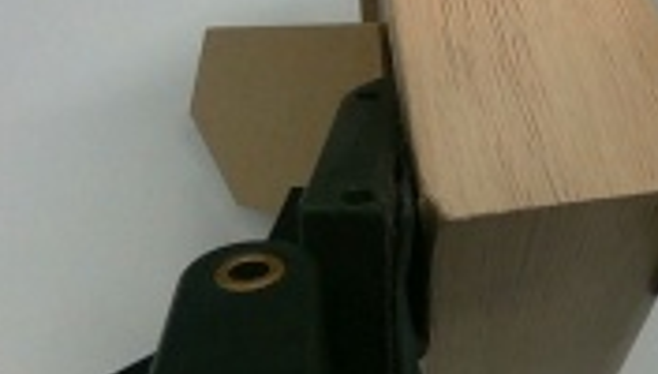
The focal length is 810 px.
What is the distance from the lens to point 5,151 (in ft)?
0.734

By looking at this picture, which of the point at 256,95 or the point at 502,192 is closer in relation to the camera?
the point at 502,192

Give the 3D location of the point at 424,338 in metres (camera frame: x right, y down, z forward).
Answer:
(0.010, 0.016, 0.087)

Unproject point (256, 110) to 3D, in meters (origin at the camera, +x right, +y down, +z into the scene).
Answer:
(-0.017, -0.019, 0.207)

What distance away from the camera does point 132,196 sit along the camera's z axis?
0.214 metres

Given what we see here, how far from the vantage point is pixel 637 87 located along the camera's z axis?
7.4cm

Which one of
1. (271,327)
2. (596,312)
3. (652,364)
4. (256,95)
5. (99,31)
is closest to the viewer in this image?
(271,327)

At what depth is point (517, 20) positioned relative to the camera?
0.077m

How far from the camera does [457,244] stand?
0.074 meters

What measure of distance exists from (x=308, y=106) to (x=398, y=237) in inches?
4.94

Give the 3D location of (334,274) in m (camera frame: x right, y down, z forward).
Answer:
(0.001, 0.008, 0.076)

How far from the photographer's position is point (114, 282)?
20.2cm

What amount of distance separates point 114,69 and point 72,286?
6.7 centimetres

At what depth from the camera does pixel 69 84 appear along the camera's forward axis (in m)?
0.236

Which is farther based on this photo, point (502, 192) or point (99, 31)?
point (99, 31)

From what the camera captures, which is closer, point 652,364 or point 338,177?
point 338,177

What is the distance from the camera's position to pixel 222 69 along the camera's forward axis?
0.214 meters

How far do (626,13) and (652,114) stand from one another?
1.1cm

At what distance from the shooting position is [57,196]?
0.706 ft

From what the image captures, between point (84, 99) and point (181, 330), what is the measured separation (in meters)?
0.178

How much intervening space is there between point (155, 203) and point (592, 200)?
157 millimetres

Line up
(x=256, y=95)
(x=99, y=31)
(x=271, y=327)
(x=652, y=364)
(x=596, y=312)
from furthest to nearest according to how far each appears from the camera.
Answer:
(x=99, y=31) → (x=256, y=95) → (x=652, y=364) → (x=596, y=312) → (x=271, y=327)
